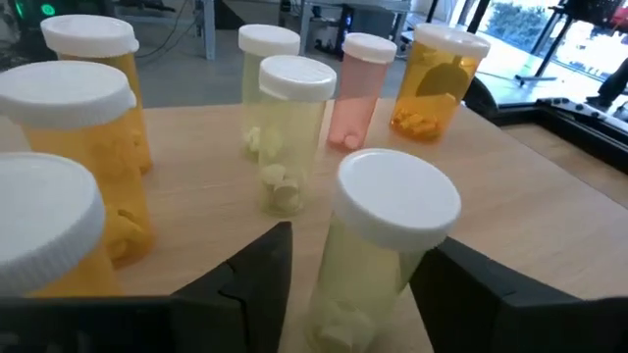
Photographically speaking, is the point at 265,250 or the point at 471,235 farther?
the point at 471,235

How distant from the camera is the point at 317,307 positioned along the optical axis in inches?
3.50

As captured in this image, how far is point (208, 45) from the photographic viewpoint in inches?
103.00

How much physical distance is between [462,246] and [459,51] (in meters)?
0.139

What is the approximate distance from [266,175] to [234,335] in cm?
8.4

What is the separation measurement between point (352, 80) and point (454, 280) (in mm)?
122

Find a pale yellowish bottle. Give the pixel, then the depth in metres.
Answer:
(378, 246), 0.061 metres

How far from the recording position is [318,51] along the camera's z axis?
332.3 cm

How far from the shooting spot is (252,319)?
0.064m

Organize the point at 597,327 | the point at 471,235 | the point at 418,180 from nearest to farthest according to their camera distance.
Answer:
the point at 597,327 < the point at 418,180 < the point at 471,235

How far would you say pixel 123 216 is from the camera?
0.102 m

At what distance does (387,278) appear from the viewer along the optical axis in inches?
2.73

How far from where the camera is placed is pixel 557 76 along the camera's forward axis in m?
3.447

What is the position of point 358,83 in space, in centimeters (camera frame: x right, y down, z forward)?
(2.2, -5.0, 16.7)

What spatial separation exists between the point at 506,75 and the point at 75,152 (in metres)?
4.017

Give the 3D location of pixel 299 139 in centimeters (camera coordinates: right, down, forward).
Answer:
(-0.7, -1.5, 12.1)

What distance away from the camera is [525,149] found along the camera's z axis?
0.767ft

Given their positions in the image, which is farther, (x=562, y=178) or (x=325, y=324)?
(x=562, y=178)
